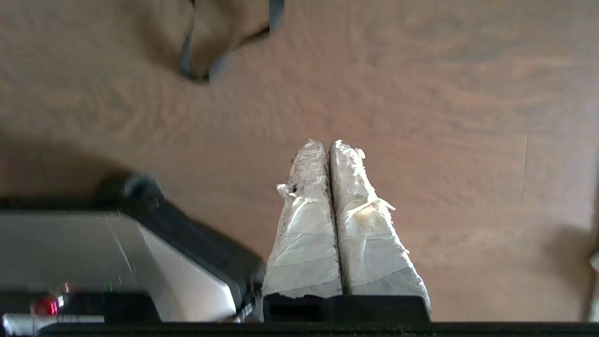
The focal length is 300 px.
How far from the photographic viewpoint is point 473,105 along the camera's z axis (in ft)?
1.742

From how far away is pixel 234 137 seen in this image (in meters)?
0.569

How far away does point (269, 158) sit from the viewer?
0.573m

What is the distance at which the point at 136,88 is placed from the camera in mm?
561

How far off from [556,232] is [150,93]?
81.6 centimetres

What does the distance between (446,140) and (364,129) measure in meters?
0.150

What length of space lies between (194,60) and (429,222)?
1.749 ft

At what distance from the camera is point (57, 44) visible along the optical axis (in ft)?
1.811

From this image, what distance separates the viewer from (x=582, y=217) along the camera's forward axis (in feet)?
1.865

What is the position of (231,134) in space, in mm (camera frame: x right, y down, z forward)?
(-131, -70, 568)

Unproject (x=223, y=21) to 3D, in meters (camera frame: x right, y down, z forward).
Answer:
(-0.136, -0.264, 0.529)

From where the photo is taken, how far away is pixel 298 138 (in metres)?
0.561

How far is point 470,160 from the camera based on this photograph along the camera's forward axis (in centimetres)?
55.0

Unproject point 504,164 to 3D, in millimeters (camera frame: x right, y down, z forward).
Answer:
(373, -14, 548)

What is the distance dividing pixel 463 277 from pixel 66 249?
66.1 centimetres

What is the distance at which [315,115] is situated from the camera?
55.2 centimetres

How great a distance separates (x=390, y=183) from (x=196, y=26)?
1.485ft

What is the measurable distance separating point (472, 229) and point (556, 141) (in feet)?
0.703
